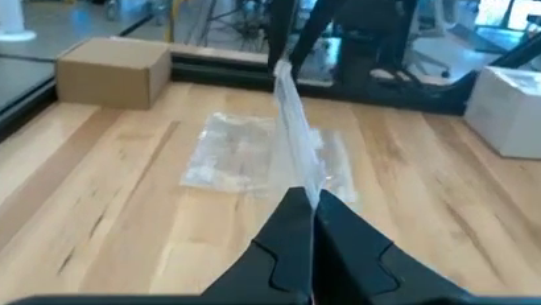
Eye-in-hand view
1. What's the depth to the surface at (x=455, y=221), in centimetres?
37.4 cm
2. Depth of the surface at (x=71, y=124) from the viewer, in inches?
17.6 in
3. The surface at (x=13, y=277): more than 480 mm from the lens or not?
no
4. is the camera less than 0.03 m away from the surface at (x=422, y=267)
no
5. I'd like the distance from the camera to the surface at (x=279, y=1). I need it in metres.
0.222 m
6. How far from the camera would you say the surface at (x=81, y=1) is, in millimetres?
4098 mm
